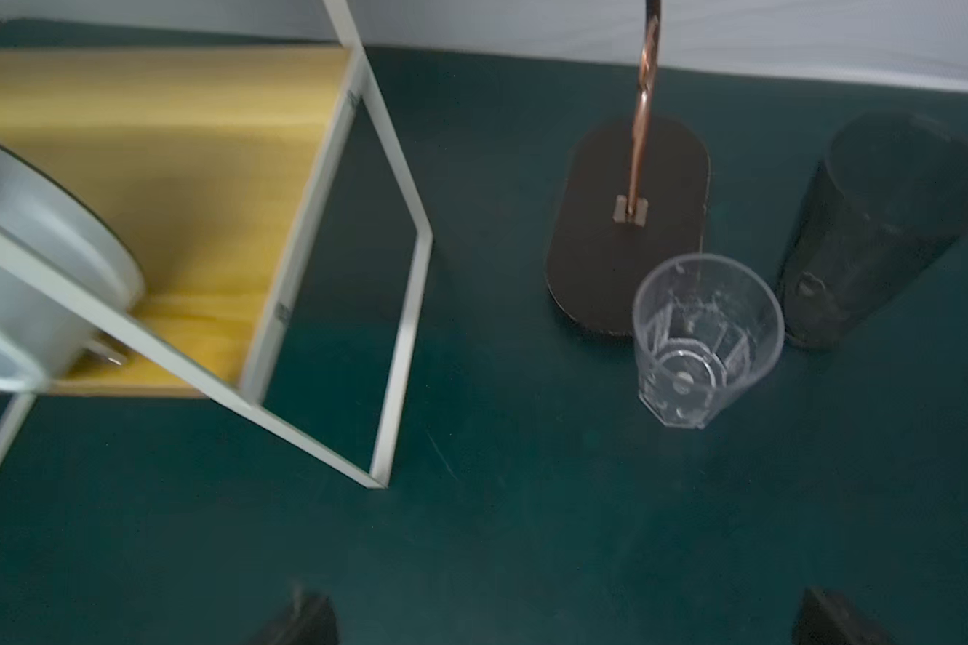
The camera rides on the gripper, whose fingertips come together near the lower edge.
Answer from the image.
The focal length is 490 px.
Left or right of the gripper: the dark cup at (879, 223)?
right
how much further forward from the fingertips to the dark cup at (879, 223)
0.193 m
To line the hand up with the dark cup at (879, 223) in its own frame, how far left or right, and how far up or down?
right by 0.164 m, up by 0.030 m
